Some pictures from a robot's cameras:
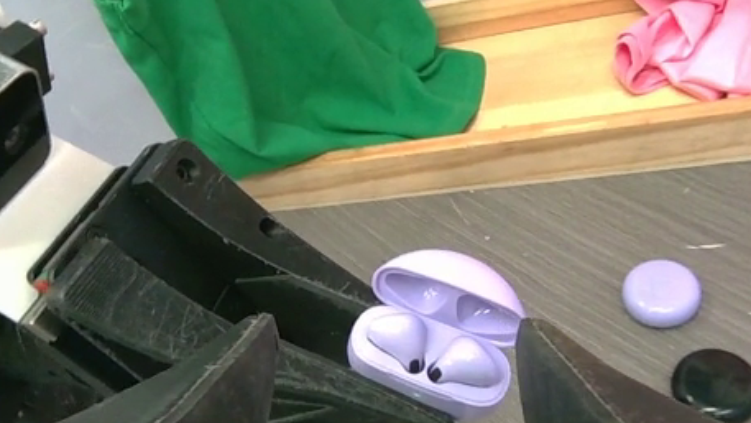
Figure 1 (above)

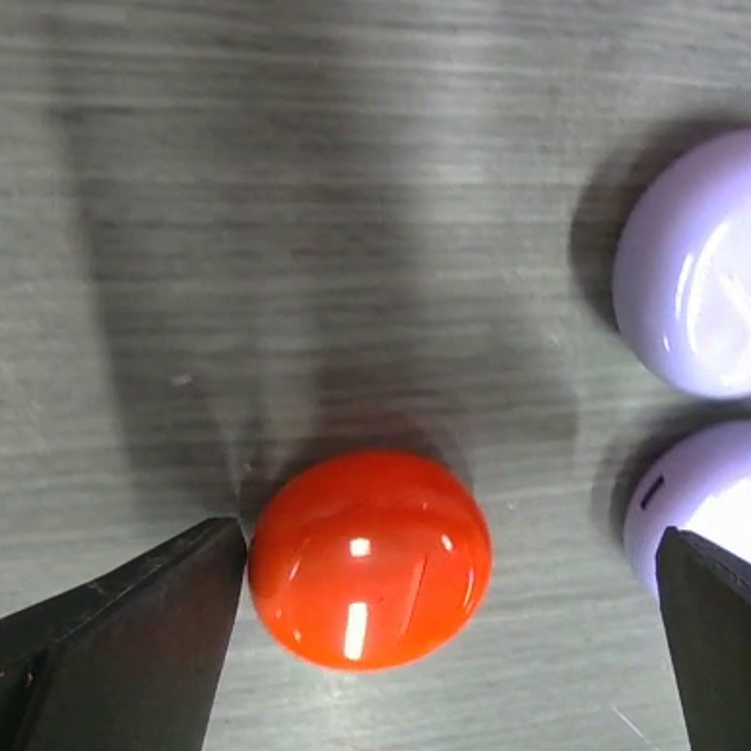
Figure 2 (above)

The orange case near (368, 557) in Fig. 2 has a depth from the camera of fourteen centimetres.
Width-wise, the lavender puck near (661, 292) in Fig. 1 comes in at five centimetres.
